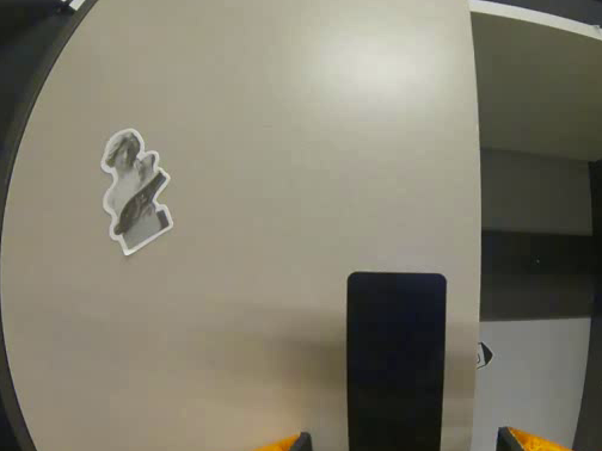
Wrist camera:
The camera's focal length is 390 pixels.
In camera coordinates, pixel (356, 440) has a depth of 9.7 centimeters.
